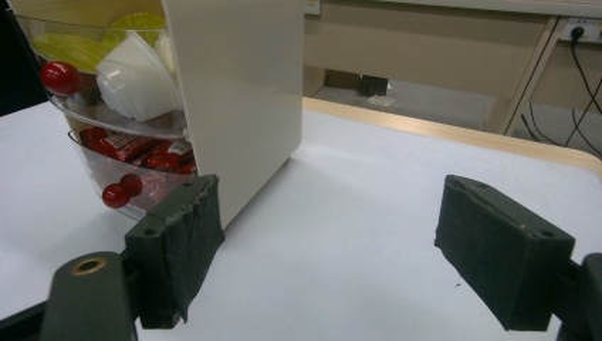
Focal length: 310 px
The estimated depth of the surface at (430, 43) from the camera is 144.8 cm.
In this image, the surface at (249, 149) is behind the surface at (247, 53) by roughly 3.4 cm.
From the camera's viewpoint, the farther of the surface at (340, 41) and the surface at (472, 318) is the surface at (340, 41).
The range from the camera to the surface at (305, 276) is 22.5 cm.
